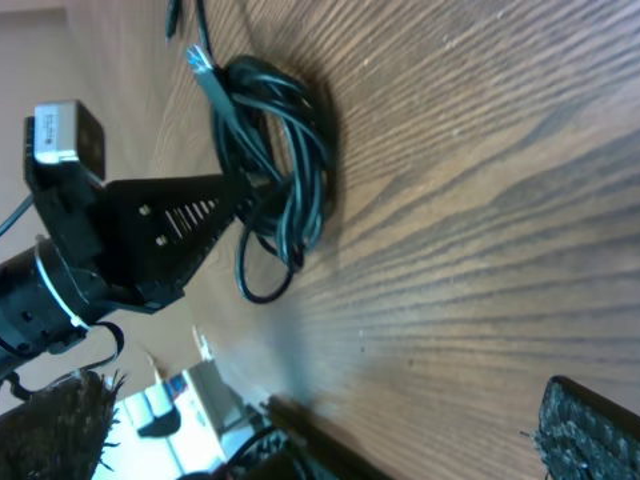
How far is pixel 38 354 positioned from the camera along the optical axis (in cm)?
25.1

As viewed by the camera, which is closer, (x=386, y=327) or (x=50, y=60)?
(x=386, y=327)

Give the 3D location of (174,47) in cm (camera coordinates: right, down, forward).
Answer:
(-12.4, -16.4, 36.9)

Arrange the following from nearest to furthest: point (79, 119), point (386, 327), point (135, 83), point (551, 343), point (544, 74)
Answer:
point (544, 74)
point (551, 343)
point (386, 327)
point (79, 119)
point (135, 83)

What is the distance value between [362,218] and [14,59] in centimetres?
94.1

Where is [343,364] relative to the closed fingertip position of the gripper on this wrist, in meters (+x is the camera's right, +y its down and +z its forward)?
(0.015, 0.056, 0.218)

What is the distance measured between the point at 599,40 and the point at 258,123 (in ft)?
0.637

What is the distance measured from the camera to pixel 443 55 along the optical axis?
14.0cm

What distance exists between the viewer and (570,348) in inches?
5.56

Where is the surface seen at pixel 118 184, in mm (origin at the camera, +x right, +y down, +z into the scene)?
(-115, -32, 249)

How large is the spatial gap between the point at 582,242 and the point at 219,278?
1.589 ft

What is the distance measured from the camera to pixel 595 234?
0.119m

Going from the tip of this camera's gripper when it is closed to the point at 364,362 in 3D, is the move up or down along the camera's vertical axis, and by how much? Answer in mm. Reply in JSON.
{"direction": "down", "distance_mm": 45}

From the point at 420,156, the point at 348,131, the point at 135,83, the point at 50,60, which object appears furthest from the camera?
the point at 50,60

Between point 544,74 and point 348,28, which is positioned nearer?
point 544,74

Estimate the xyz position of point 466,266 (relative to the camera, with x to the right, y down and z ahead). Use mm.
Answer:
(57, 10, 169)

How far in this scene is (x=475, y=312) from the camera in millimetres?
174

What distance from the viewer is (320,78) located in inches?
8.04

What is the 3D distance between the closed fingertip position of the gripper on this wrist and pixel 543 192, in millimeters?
88

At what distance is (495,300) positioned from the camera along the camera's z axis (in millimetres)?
162

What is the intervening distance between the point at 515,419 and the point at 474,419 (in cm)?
2.8

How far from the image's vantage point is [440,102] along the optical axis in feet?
0.488

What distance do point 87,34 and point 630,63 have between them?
861 mm

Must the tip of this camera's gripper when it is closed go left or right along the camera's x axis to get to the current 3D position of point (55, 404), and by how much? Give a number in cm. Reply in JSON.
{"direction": "left", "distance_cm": 5.1}

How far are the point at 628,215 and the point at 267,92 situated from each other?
0.542 feet

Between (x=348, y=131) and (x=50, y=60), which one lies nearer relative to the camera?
(x=348, y=131)

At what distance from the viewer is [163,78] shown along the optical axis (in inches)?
17.15
